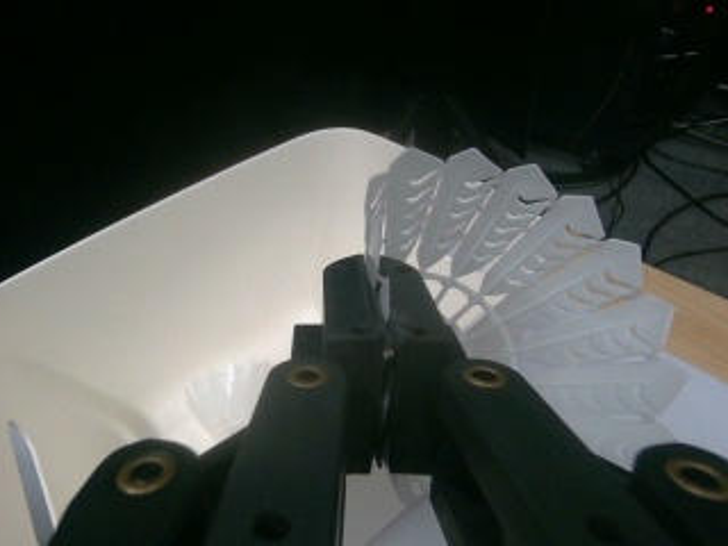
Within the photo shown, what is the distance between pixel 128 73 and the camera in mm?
1067

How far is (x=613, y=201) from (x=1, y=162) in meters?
1.597

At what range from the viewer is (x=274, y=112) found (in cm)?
135.3

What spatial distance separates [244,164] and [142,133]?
1.006 m

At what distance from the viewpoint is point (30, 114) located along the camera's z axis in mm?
983

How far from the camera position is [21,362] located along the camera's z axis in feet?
0.837

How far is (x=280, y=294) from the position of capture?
37.9cm

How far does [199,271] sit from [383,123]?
1.382 meters

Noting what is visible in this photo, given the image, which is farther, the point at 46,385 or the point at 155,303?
the point at 155,303

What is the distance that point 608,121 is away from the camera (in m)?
1.408

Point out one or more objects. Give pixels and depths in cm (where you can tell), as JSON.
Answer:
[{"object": "white shuttlecock", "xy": [531, 285]}, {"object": "smooth white plastic bin", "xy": [119, 319], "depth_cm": 29.6}]

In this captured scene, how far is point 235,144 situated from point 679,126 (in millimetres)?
1463

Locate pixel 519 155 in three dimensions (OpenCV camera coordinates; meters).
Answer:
(0.454, -0.345, 1.500)

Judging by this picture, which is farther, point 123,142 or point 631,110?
point 631,110

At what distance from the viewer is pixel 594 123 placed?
4.610 ft

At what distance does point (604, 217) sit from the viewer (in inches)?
57.84

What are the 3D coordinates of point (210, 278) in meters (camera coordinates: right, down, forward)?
(-0.105, 0.004, 0.329)

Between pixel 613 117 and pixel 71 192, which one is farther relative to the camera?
pixel 613 117
